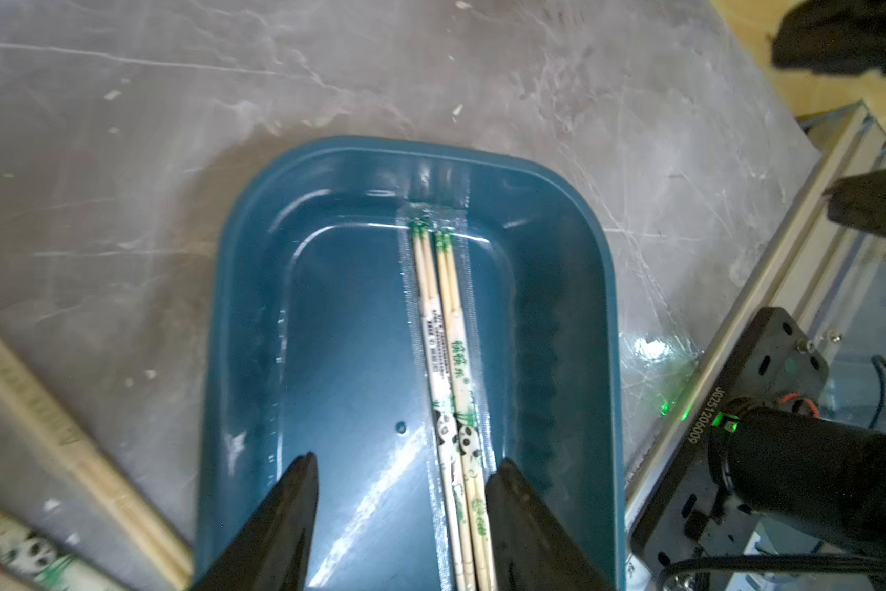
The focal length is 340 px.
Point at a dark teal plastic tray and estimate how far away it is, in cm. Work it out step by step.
Position in the image: (244, 326)
Opposite edges: (207, 368), (618, 368)
Size in pixels = 618 - 207 = 411 px
Actual size ≈ 15.9 cm
Depth = focal length · actual size / size in pixels = 340 · 15.9 / 411 = 13.2 cm
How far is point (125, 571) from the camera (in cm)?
15.7
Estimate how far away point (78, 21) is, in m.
0.168
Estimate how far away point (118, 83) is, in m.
0.170
